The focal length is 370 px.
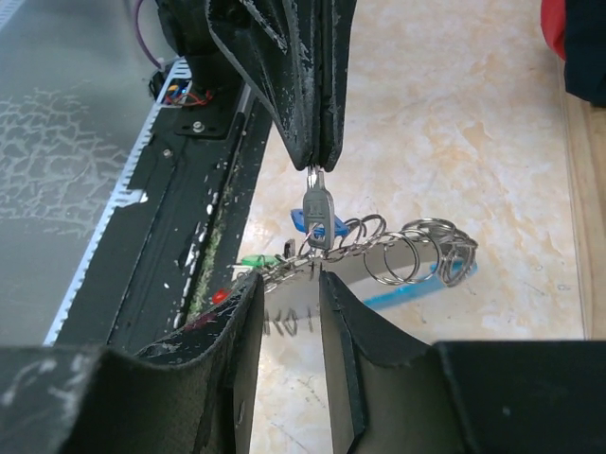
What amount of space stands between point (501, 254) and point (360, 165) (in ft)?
0.57

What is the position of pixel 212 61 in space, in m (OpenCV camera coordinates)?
(-0.111, -0.207, 0.454)

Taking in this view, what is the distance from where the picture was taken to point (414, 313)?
1.107 feet

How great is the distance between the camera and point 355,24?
540mm

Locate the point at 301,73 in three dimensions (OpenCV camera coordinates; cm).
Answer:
(0.0, -4.6, 10.8)

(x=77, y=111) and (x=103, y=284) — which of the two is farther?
(x=77, y=111)

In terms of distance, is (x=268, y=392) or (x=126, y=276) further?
(x=126, y=276)

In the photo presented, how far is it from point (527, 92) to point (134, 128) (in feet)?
1.62

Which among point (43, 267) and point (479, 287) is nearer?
point (479, 287)

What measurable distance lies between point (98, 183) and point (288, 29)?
1.328 feet

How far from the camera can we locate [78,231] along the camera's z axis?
41.2 centimetres

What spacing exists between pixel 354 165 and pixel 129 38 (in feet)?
1.41

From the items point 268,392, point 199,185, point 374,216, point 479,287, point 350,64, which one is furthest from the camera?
point 350,64

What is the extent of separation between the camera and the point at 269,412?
312mm

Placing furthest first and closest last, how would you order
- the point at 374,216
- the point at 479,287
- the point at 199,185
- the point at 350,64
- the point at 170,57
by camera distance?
the point at 170,57, the point at 350,64, the point at 199,185, the point at 374,216, the point at 479,287

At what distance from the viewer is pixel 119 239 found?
401mm

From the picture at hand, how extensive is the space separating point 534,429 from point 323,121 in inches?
3.83

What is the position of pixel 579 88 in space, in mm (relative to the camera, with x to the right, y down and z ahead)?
(267, -137, 355)

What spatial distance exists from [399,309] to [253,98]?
33.6 centimetres

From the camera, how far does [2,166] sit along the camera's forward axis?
18.48 inches

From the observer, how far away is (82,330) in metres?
0.36

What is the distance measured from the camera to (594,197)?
0.33 m

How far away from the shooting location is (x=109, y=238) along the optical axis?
403 mm
